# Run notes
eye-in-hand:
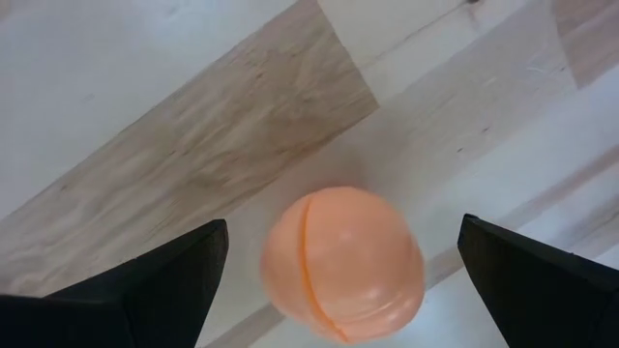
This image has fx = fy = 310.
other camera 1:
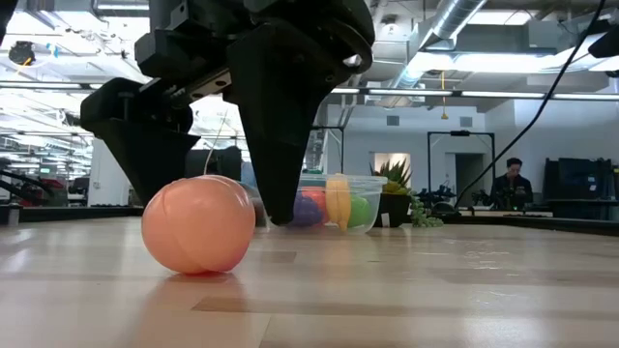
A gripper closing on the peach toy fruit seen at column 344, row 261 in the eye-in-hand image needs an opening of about 53 mm.
